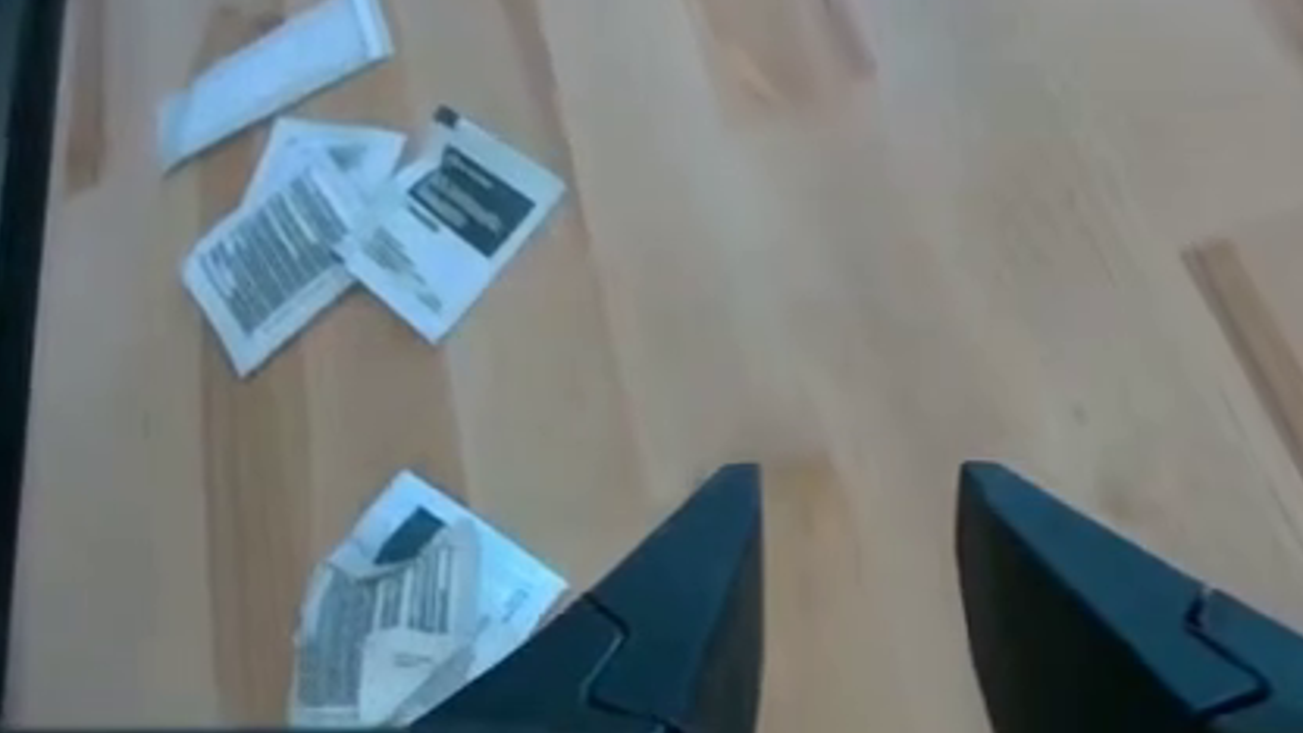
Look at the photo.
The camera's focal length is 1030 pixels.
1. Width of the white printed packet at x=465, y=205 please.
5.5 cm.
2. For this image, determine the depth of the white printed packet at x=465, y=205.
28.7 cm.
